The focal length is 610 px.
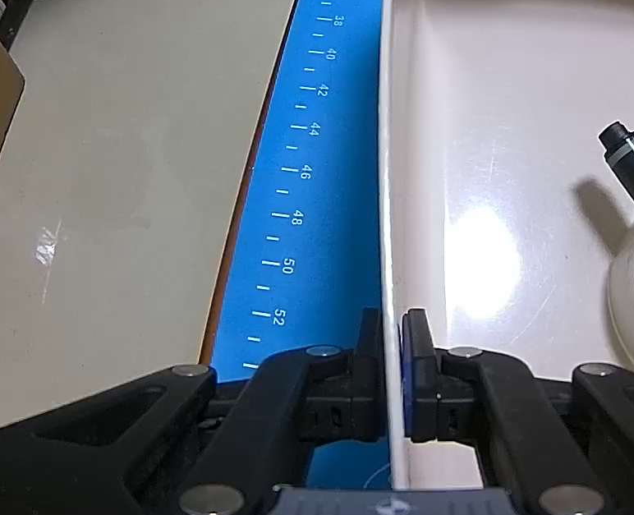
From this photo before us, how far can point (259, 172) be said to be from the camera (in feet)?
0.794

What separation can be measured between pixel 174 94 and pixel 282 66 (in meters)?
0.605

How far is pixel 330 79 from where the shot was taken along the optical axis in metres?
0.254

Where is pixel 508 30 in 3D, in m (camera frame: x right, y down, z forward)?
(0.087, -0.103, 0.257)

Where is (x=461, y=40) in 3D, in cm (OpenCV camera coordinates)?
(6.4, -9.6, 25.6)

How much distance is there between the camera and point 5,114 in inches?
31.45

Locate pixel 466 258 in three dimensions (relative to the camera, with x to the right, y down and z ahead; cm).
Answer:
(5.5, 0.1, 22.2)

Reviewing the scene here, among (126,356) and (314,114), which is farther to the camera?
(126,356)

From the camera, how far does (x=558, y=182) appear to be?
23.1 centimetres

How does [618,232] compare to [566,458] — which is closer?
[566,458]

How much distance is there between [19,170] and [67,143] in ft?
0.271

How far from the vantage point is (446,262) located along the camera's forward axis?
222 mm

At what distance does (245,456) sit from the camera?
2.87 inches

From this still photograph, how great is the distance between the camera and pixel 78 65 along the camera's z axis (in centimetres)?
84.7

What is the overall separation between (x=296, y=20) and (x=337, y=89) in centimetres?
4.4

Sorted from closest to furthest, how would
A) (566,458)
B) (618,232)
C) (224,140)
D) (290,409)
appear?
1. (566,458)
2. (290,409)
3. (618,232)
4. (224,140)

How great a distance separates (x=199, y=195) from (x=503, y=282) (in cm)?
59.4

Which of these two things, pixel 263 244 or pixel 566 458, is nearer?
pixel 566 458

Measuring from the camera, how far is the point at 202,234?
0.747 metres

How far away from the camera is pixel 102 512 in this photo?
5.9cm

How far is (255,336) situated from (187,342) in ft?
1.661

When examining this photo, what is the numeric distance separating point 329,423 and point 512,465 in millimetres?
41

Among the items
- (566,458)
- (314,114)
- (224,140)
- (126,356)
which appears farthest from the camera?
(224,140)
